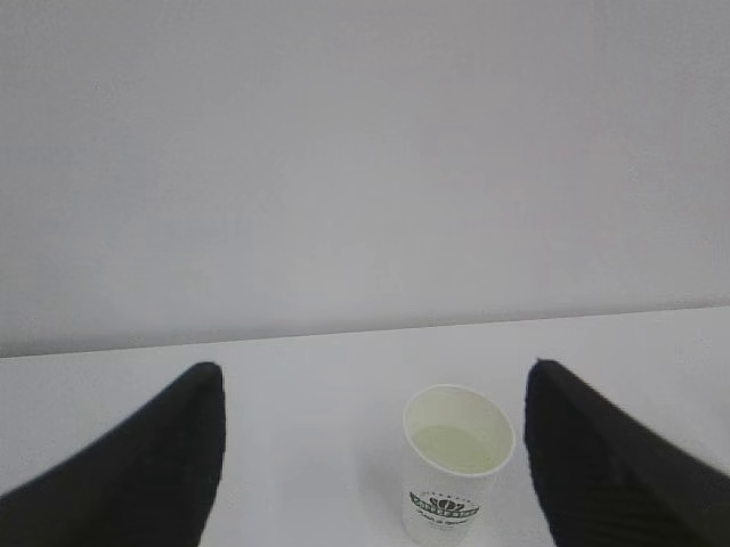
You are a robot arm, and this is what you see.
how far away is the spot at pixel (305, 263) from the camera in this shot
638 millimetres
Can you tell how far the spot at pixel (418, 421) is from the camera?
454 millimetres
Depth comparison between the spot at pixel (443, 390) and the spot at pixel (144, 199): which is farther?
the spot at pixel (144, 199)
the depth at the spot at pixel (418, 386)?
611 millimetres
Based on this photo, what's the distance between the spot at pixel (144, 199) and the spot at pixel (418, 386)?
344 millimetres
